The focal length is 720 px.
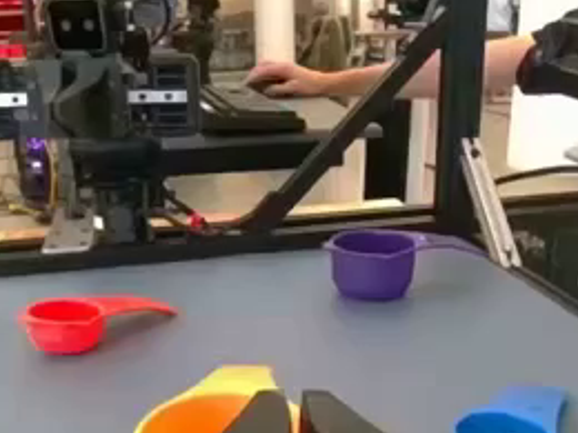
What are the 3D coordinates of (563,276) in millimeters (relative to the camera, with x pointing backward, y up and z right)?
(-834, -70, 307)

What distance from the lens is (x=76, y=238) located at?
738 mm

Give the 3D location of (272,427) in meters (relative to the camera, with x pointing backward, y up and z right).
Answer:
(-0.087, -0.026, -0.002)

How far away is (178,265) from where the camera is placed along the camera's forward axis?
0.720 meters

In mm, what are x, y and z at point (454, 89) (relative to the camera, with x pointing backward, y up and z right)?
(-772, 127, 167)

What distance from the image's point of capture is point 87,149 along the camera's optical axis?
703 mm

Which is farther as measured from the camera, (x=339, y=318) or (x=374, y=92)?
(x=374, y=92)

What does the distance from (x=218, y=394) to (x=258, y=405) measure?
0.291 meters

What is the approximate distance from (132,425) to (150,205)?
1.197 feet

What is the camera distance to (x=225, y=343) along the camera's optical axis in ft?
1.788

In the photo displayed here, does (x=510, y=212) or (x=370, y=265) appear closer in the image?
(x=370, y=265)

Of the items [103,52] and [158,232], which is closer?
[103,52]

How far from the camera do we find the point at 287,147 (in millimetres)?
1106

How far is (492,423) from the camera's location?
415 millimetres

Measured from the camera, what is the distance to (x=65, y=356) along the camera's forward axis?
1.719ft

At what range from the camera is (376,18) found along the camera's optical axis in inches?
181.42

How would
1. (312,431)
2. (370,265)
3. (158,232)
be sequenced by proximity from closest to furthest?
(312,431)
(370,265)
(158,232)

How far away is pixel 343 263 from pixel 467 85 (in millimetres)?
264

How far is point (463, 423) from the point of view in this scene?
41.0 cm

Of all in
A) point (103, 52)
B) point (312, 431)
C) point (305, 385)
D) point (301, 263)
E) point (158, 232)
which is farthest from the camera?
point (158, 232)

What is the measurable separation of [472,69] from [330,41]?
3.848 meters

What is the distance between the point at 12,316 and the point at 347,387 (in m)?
0.304

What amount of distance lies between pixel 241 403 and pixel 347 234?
0.317 metres
